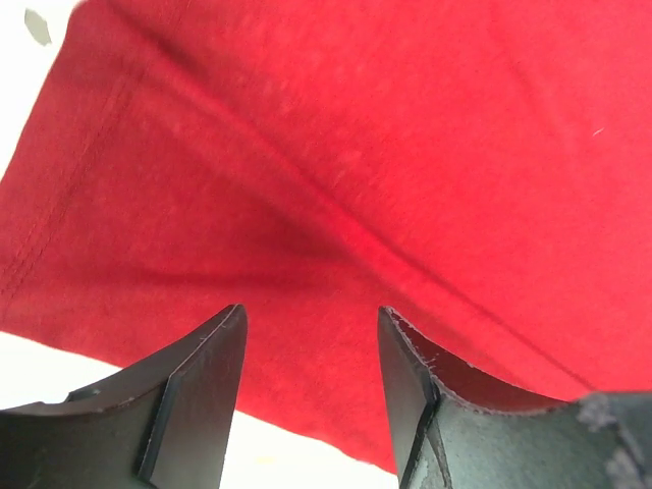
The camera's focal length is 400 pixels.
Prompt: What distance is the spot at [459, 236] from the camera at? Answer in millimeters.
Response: Maybe 205 millimeters.

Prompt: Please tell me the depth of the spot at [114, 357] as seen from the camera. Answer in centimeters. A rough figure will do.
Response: I'd estimate 19 centimeters.

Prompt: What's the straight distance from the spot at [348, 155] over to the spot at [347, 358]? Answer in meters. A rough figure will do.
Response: Close to 0.11 meters.

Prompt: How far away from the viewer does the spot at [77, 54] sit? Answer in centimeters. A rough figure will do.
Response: It's roughly 15 centimeters from the lens.

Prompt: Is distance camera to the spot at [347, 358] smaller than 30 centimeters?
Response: Yes

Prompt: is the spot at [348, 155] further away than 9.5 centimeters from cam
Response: Yes

